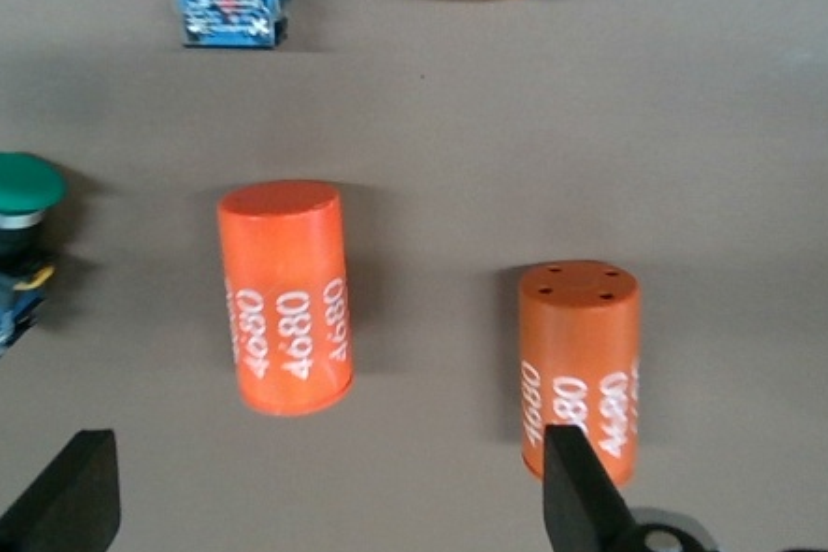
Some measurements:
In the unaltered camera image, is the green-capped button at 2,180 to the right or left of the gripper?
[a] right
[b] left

b

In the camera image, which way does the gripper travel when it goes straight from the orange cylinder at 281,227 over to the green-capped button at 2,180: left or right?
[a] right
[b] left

b

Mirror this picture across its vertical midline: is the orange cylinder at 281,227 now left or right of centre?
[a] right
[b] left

a

